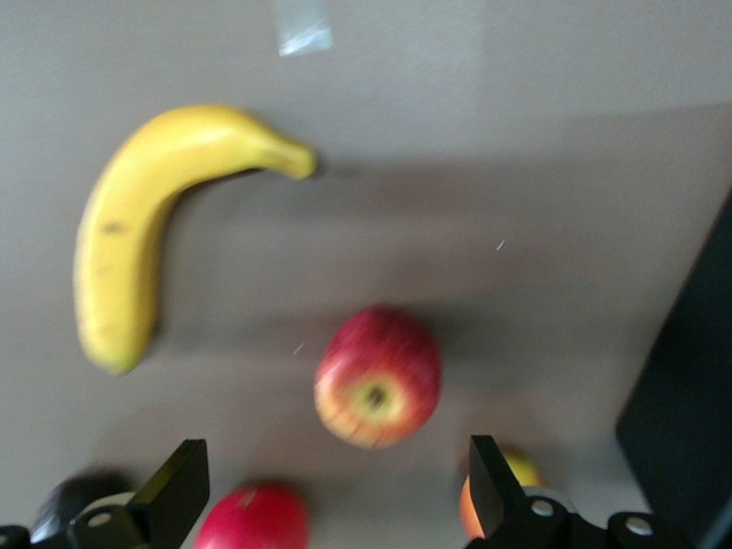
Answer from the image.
[request] In this picture, how far from the camera is the whole yellow banana near column 137, row 217? Answer in a sentence.
[reply] It's 233 mm away.
[request] Is the apple near column 378, row 391 less than 33 mm away from the gripper tips or not?
[reply] nope
[request] left/right + up/down from the gripper axis to the small dark fruit near column 76, row 498
Answer in a sentence.
[reply] Go 198 mm to the left and 105 mm down.
[request] How far does the TCP still need to travel forward to reach the level of the small dark fruit near column 76, row 498? Answer in a sentence.
[reply] I'd say 138 mm.
[request] In end-effector terms, how much left/right and up/down until the tool tip points at the whole yellow banana near column 137, row 217? Answer in a sentence.
[reply] Adjust 112 mm to the left and 88 mm up.
